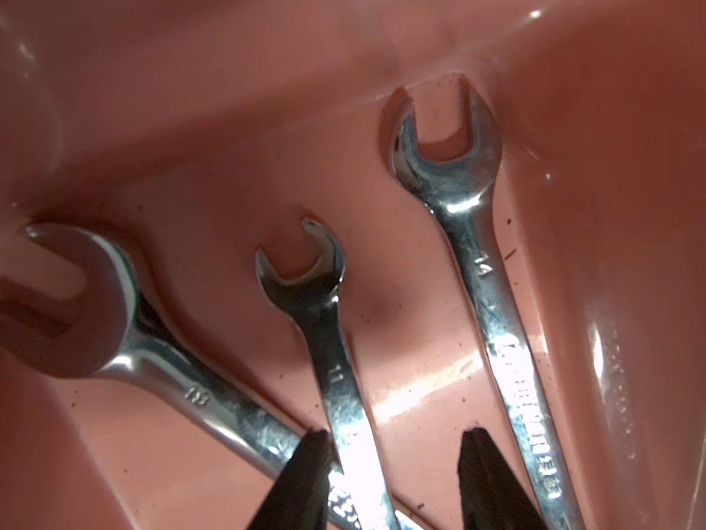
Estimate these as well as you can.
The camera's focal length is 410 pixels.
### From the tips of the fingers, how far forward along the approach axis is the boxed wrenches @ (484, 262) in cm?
3.3 cm.

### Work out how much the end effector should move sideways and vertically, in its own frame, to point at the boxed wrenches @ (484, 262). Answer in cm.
Right: 2.5 cm, up: 2.8 cm.

